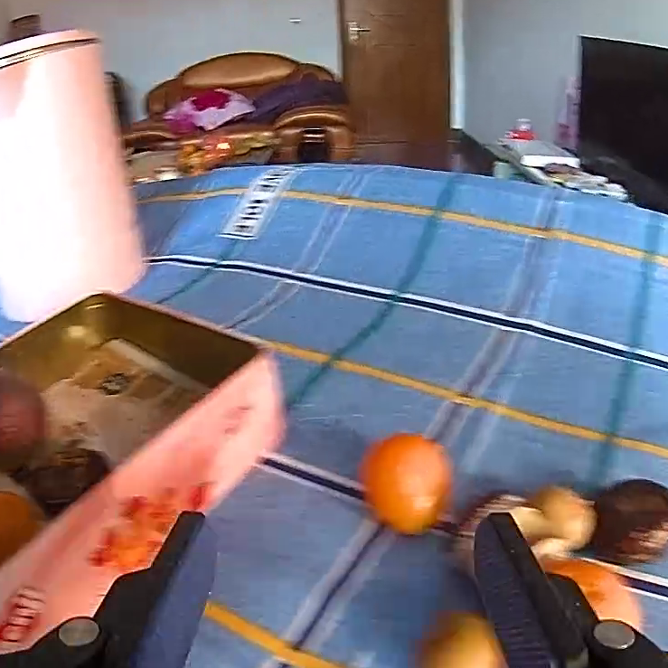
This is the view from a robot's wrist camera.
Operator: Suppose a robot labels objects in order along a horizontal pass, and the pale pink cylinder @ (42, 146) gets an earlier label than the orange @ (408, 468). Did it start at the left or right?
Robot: left
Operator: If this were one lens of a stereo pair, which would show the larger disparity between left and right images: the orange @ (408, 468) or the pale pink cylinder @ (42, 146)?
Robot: the orange
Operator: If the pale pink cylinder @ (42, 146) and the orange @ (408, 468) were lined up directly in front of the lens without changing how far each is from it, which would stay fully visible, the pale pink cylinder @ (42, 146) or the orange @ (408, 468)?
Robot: the orange
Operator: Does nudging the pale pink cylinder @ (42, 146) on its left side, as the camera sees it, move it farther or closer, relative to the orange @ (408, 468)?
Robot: closer
